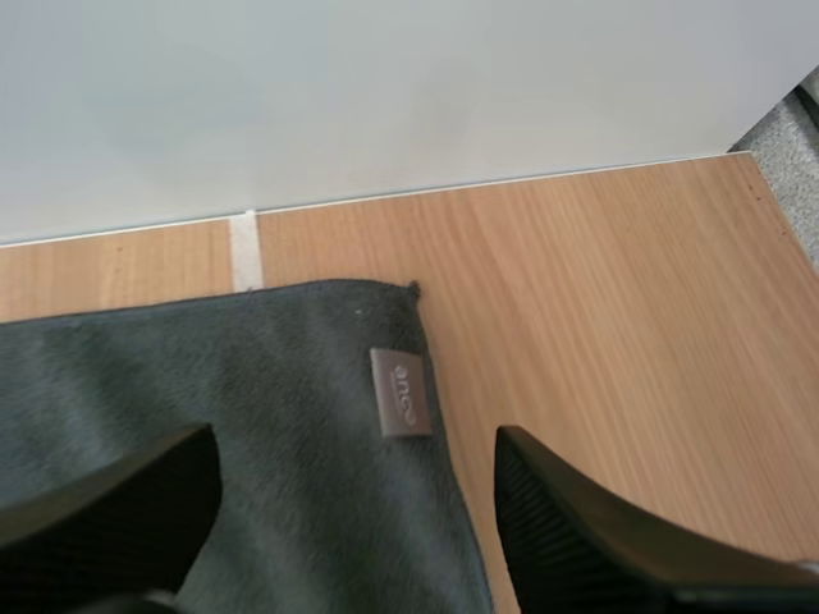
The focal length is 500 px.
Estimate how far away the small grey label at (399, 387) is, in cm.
18.6
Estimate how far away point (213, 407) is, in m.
0.184
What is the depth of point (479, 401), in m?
0.199
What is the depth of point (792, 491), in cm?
19.9
